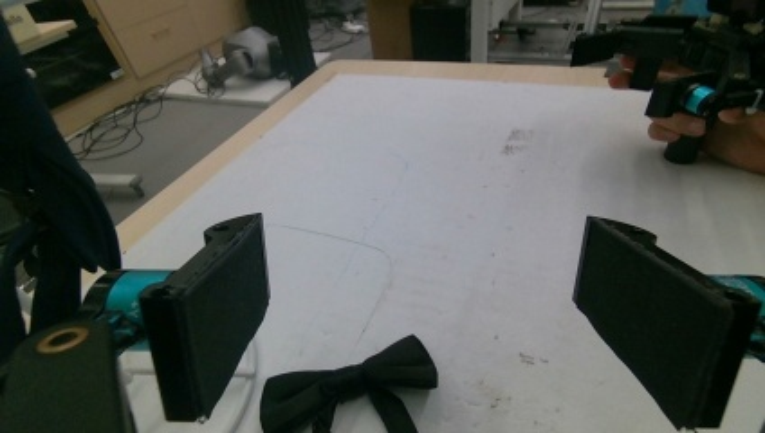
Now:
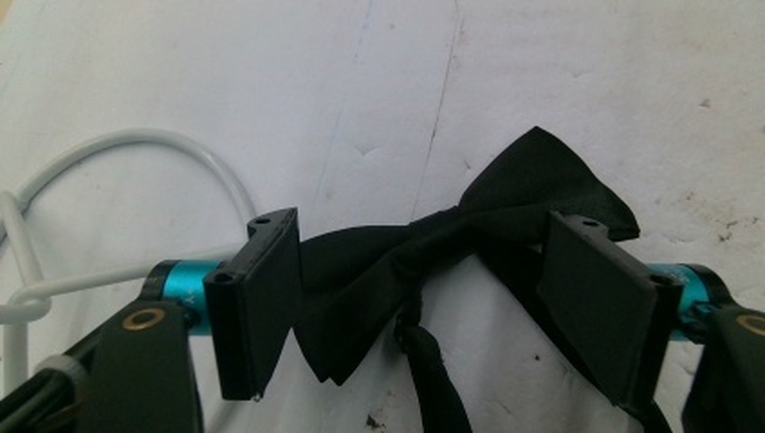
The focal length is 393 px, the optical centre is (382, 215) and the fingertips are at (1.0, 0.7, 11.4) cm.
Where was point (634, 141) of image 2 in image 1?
[460, 350]
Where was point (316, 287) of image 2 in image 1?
[274, 398]
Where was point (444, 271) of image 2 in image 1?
[349, 400]
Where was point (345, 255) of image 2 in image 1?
[298, 381]
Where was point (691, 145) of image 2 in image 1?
[486, 356]
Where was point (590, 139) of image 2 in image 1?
[440, 346]
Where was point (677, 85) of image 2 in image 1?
[484, 326]
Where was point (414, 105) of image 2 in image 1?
[357, 314]
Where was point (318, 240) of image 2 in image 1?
[286, 374]
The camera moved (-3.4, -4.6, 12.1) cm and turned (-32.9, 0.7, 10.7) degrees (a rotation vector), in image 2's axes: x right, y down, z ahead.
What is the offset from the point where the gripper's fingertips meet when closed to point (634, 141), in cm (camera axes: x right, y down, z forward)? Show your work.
Match in image 1: (460, 350)
Lens distortion: small
Without the rotation = (460, 350) rotated by (32.9, -0.7, -10.7) degrees = (456, 102)
Disparity in x = 456 - 634 = -178 px
Pixels from centre = 456 - 382 = 74 px
Depth = (focal length · move right - pixels from centre · move ahead) / disparity = (393 · (-3.4) - 74 · 12.1) / (-178) = (-1336.2 - 895.4) / (-178) = -2231.6 / (-178) = 12.5 cm
Right of the camera = (x - centre x) · depth / focal length = (634 - 382) · 12.5 / 393 = 8.0 cm
Down from the camera = (y - centre y) · depth / focal length = (141 - 215) · 12.5 / 393 = -2.4 cm
Offset = (right, down, depth) - fingertips = (8.0, -2.4, 12.5) - (1.0, 0.7, 11.4) = (7.0, -3.1, 1.1) cm
Would the fingertips close on that exact spot? no
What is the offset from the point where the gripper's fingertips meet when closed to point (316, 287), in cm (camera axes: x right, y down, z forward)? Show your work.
Match in image 1: (274, 398)
Lens distortion: small
Without the rotation = (274, 398) rotated by (32.9, -0.7, -10.7) degrees = (292, 177)
Disparity in y = 177 - 287 = -110 px
Pixels from centre = 177 - 215 = -38 px
Depth = (focal length · move down - pixels from centre · move ahead) / disparity = (393 · (-4.6) - (-38) · 12.1) / (-110) = (-1807.8 - (-459.8)) / (-110) = -1348 / (-110) = 12.3 cm
Right of the camera = (x - centre x) · depth / focal length = (316 - 382) · 12.3 / 393 = -2.1 cm
Down from the camera = (y - centre y) · depth / focal length = (287 - 215) · 12.3 / 393 = 2.3 cm
Offset = (right, down, depth) - fingertips = (-2.1, 2.3, 12.3) - (1.0, 0.7, 11.4) = (-3.1, 1.6, 0.9) cm
Would the fingertips close on that exact spot? maybe
